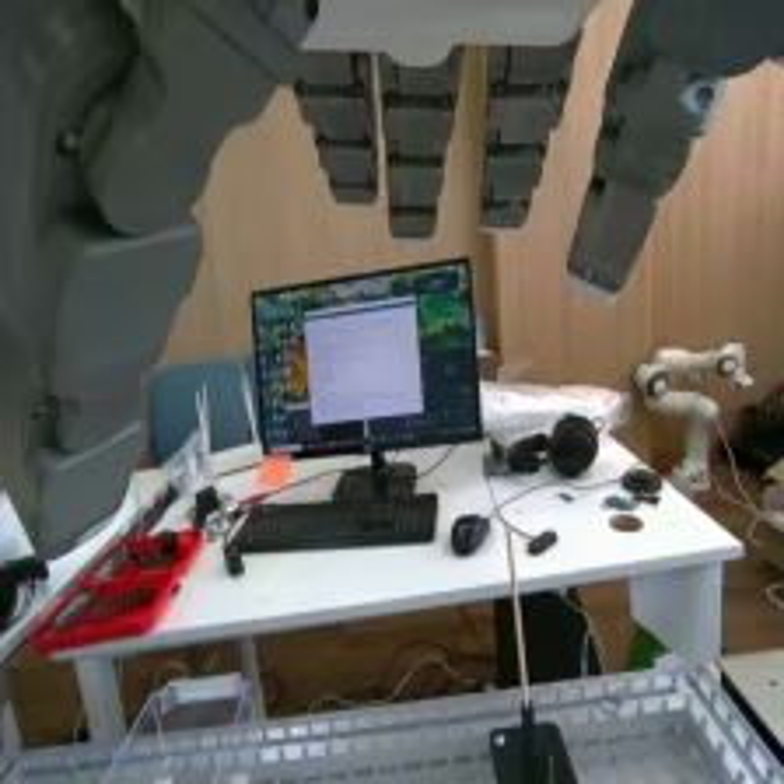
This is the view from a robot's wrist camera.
Length of the monitor?
A) 53.2 cm
B) 26.4 cm
A
For this image, determine the depth of the monitor.
A) 77.7 cm
B) 170.1 cm
C) 115.0 cm
D) 251.8 cm
C
